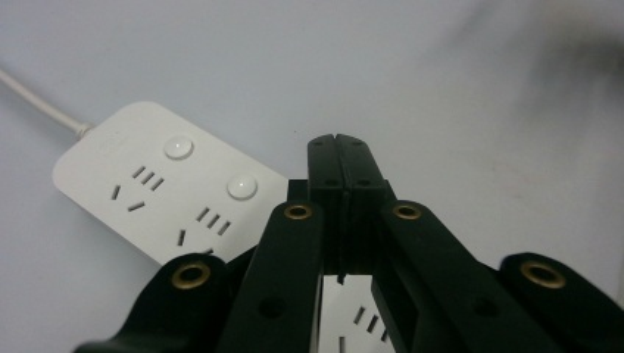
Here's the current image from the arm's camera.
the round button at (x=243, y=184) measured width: 0.014 m.
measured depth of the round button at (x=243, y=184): 0.160 m.
